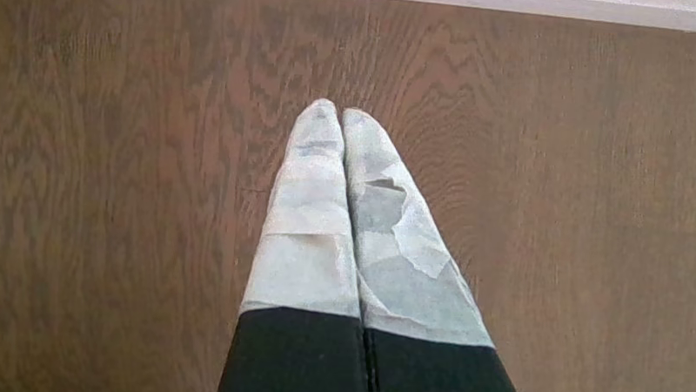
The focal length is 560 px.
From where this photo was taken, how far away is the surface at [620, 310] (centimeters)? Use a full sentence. Looking through the camera, the surface at [620, 310] is about 68cm away.
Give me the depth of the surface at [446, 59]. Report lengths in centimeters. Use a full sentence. From where the picture was taken, the surface at [446, 59] is about 65cm away.
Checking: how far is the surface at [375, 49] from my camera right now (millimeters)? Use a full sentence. The estimated depth of the surface at [375, 49] from the camera is 635mm.
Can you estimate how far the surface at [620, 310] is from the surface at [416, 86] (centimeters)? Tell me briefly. Straight-line distance, the surface at [416, 86] to the surface at [620, 310]: 34cm.
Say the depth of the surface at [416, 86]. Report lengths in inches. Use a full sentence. The surface at [416, 86] appears at a camera distance of 25in.
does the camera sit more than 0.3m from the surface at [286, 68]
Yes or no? yes
